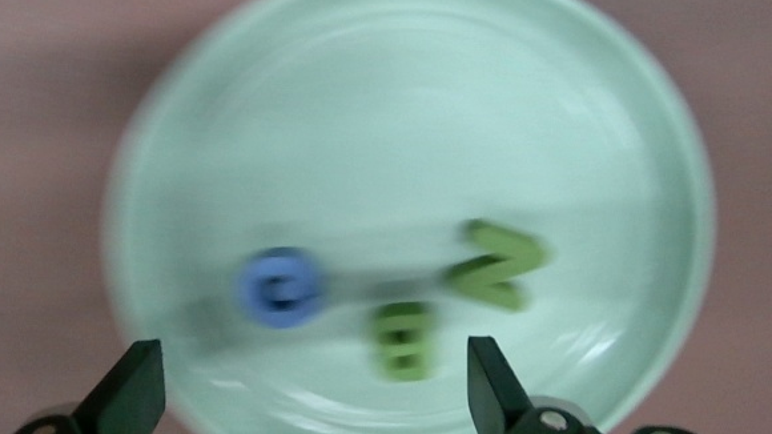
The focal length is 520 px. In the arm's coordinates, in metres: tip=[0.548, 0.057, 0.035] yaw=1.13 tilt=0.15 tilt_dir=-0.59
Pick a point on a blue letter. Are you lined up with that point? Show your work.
Blue letter: pixel (277, 286)
Where the gripper would land: (321, 293)
Offset right in the image: about -0.016 m
Offset up in the image: about 0.003 m
Image right, in the arm's axes = (cos(yaw), sin(yaw)) = (cos(1.13), sin(1.13)) = (0.427, 0.904)
Image up, in the arm's axes = (-sin(yaw), cos(yaw)) = (-0.904, 0.427)
Move = offset right * image right + offset up * image up = -0.016 * (0.427, 0.904) + 0.003 * (-0.904, 0.427) = (-0.010, -0.013) m
Goal = tip + move = (0.548, 0.057) + (-0.010, -0.013) = (0.538, 0.044) m
Length of the move = sqrt((-0.010)^2 + (-0.013)^2) = 0.016 m
Lined up (within 0.02 m)? 0.016 < 0.02, so yes
